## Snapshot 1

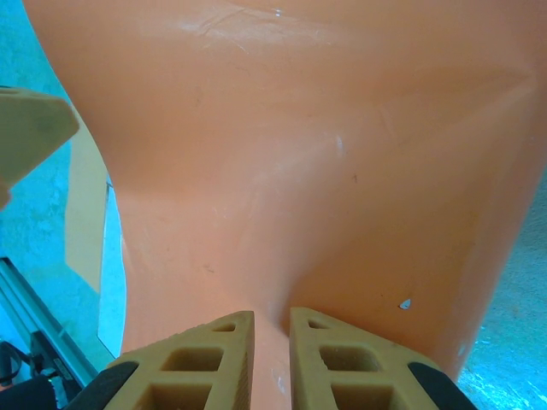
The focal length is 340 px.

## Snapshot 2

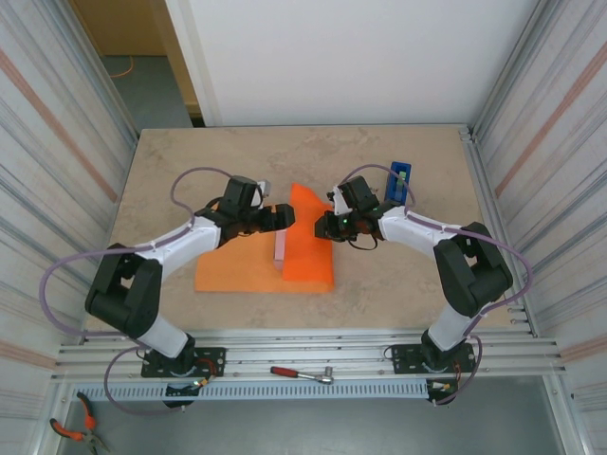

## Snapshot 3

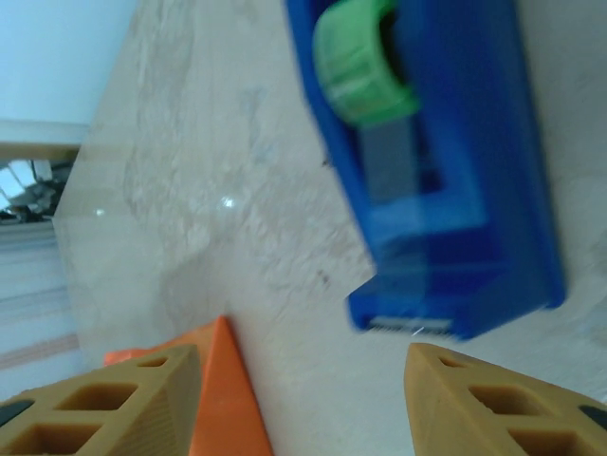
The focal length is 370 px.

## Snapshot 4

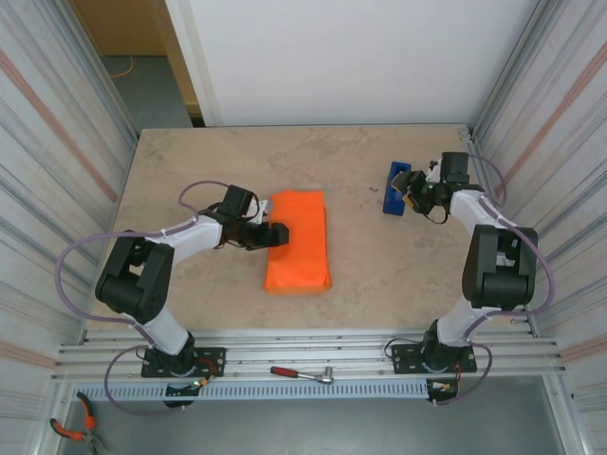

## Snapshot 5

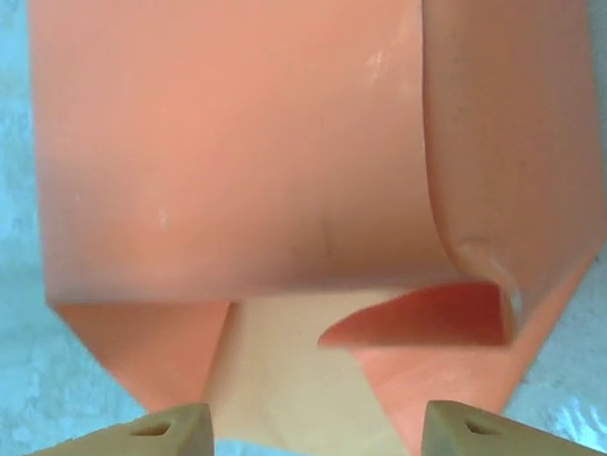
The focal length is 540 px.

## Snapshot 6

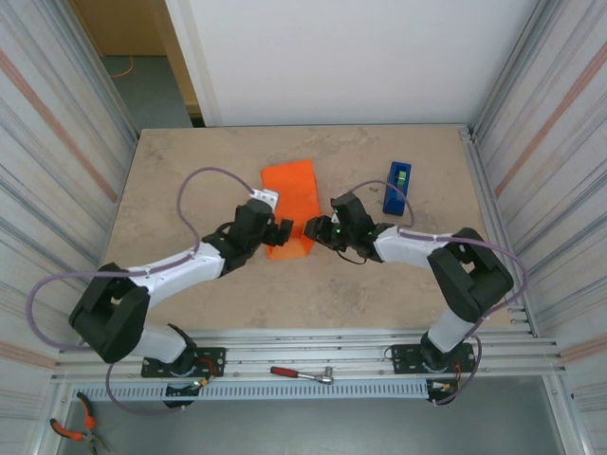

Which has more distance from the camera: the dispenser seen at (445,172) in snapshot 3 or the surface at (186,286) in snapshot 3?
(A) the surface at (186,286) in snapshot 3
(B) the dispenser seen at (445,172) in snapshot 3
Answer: (A)
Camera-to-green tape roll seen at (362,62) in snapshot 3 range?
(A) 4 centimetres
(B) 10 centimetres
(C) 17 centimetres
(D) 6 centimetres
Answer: (B)
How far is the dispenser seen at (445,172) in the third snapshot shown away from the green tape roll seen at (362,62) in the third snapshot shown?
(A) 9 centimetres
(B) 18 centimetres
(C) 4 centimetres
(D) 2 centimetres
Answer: (C)
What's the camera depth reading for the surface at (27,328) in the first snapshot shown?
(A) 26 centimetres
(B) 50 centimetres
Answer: (B)
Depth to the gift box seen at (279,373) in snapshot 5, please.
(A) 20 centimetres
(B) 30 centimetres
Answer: (A)
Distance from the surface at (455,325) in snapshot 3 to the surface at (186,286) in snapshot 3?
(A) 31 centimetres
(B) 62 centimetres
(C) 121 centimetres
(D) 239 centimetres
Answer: (A)
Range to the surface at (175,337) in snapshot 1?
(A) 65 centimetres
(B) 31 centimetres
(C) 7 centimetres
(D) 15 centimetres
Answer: (C)
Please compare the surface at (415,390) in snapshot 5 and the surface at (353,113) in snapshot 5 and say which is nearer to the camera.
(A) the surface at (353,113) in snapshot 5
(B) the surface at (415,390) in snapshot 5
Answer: (A)
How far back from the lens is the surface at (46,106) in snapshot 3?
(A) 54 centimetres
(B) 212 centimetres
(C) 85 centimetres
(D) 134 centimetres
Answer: (A)
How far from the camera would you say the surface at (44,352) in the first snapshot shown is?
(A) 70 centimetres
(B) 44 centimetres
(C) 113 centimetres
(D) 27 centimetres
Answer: (B)
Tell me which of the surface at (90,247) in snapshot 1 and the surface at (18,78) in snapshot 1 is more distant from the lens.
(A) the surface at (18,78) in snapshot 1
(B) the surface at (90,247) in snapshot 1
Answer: (A)
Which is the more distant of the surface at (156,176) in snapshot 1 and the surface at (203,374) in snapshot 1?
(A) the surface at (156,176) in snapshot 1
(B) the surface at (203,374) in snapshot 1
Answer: (A)
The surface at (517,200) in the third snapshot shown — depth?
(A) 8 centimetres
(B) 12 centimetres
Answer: (B)
